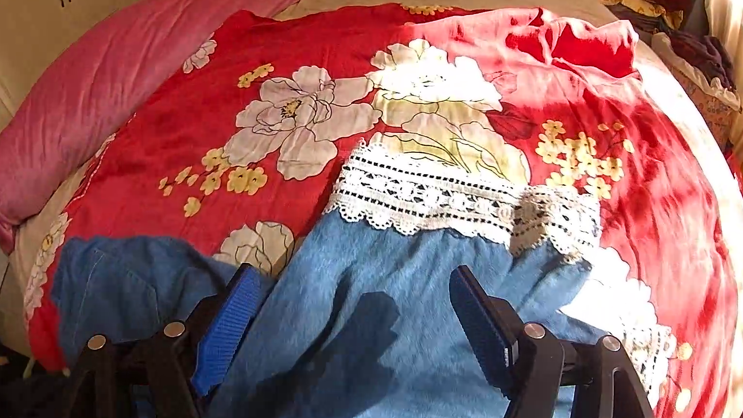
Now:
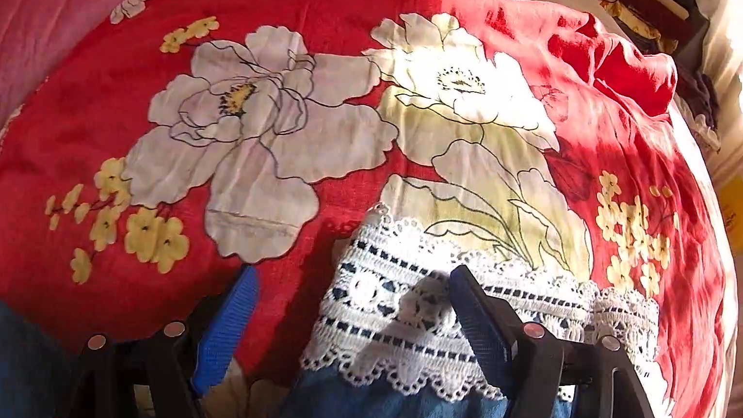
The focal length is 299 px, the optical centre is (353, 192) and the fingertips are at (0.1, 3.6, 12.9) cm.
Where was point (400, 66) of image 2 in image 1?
[386, 78]
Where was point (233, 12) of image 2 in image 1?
[281, 59]
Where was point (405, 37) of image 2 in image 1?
[393, 60]
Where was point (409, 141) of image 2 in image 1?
[388, 117]
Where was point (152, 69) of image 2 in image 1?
[233, 98]
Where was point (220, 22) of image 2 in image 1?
[274, 66]
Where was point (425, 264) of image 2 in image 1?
[389, 164]
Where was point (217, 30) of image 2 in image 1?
[273, 71]
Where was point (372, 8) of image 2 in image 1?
[369, 45]
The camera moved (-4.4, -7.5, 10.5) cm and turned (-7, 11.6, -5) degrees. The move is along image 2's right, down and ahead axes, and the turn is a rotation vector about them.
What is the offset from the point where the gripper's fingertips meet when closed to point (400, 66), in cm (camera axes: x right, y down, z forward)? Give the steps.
In image 1: (386, 78)
Lens distortion: small
Corrected for the turn = (386, 78) rotated by (7, -11.6, 5) degrees = (337, 35)
Disparity in x = 337 − 400 = -63 px
Pixels from centre = 337 − 353 = -16 px
Depth = (focal length × move right − pixels from centre × move ahead) ÷ disparity = (299 × (-4.4) − (-16) × 10.5) ÷ (-63) = (-1315.6 − (-168)) ÷ (-63) = -1147.6 ÷ (-63) = 18.2 cm
Right of the camera ≈ 3.1 cm
Down from the camera ≈ -8.3 cm
Offset = (right, down, depth) − fingertips = (3.1, -8.3, 18.2) − (0.1, 3.6, 12.9) = (3.0, -11.9, 5.3) cm
Would closing now pinch that exact spot? no
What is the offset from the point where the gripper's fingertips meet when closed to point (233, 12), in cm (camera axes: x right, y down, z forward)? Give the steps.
In image 1: (281, 59)
Lens distortion: too large to triangulate
Estimated depth ≈ 19.3 cm
Right of the camera ≈ -9.7 cm
Down from the camera ≈ -14.4 cm
Offset = (right, down, depth) − fingertips = (-9.7, -14.4, 19.3) − (0.1, 3.6, 12.9) = (-9.8, -18.0, 6.4) cm
Would closing now pinch that exact spot? no
